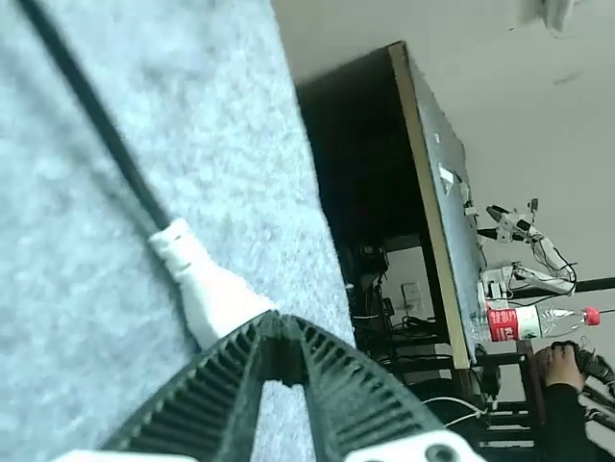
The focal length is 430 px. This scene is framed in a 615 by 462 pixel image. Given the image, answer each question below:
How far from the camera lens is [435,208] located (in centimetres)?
93.3

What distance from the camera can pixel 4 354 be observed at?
0.120 m

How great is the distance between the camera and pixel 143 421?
82mm

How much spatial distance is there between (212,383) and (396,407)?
0.040m

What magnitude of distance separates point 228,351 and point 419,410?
4.6 cm

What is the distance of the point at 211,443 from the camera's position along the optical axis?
81 millimetres

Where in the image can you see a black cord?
[100,119]

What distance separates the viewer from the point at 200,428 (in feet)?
0.273

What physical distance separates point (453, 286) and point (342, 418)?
2.838 ft

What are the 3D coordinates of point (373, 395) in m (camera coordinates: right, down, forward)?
(0.011, 0.035, 0.093)

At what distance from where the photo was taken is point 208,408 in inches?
3.47

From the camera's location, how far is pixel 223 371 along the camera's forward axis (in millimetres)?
98

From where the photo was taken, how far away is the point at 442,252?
3.015 feet

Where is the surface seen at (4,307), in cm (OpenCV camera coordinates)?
(-9.0, 2.2, 12.3)

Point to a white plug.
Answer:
(207, 284)
